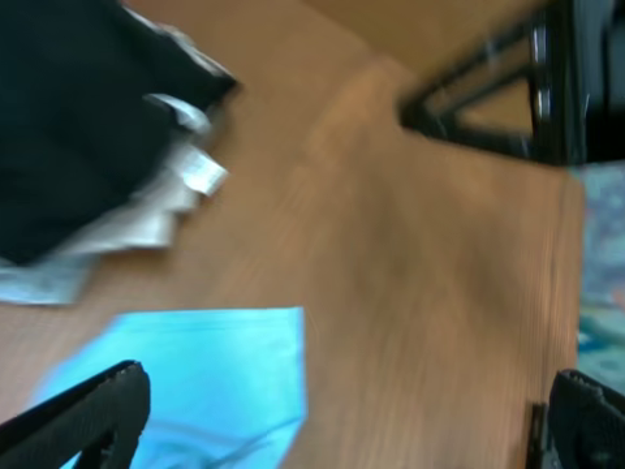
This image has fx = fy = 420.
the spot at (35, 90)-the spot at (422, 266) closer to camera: the spot at (35, 90)
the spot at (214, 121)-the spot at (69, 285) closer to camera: the spot at (69, 285)
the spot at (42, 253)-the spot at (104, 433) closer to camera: the spot at (104, 433)
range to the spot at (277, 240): 45 centimeters
